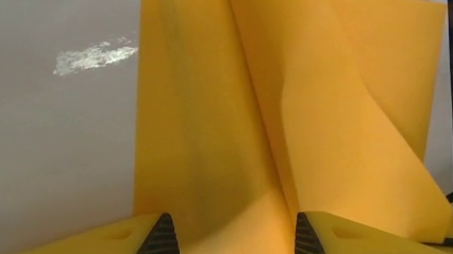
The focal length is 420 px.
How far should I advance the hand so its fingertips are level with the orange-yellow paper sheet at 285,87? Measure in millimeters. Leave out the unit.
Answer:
18
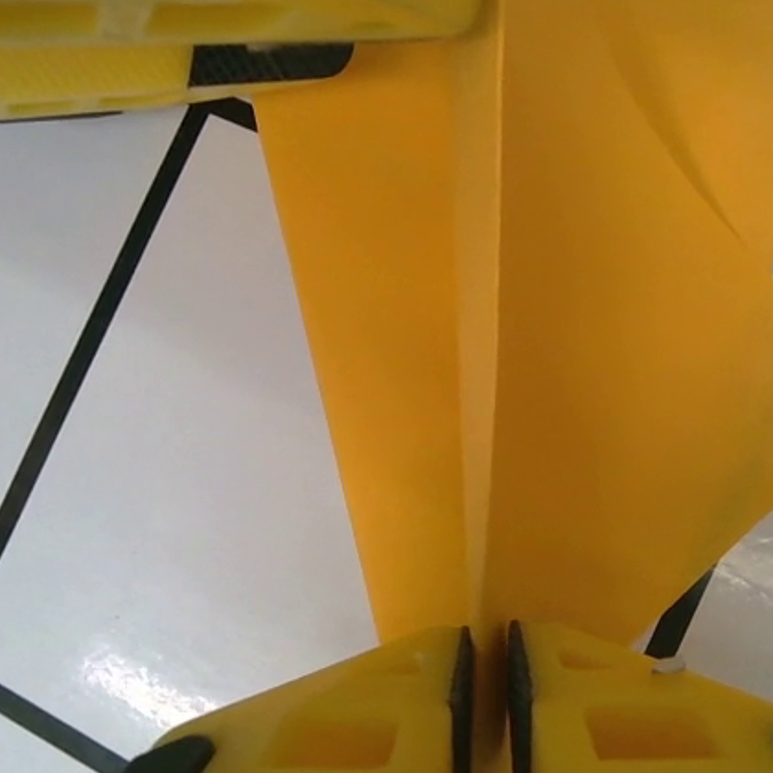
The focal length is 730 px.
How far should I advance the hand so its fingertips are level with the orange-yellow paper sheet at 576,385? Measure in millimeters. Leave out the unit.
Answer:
19
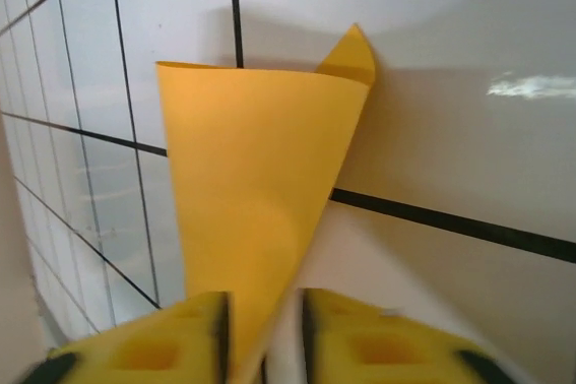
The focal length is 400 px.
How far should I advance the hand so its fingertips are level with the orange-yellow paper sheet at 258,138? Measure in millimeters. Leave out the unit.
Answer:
41
